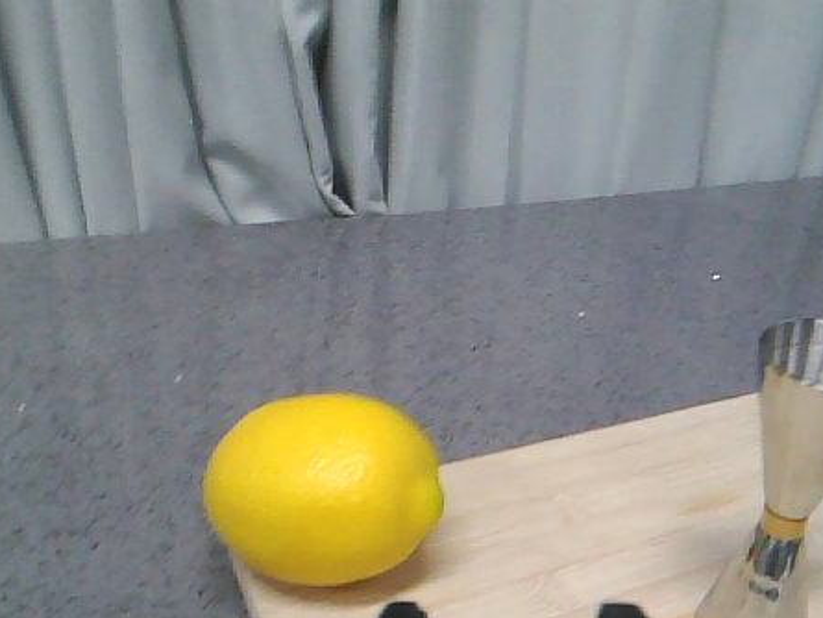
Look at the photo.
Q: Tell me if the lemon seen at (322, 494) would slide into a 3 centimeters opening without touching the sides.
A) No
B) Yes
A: A
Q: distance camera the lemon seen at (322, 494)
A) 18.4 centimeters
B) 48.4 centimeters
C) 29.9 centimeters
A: C
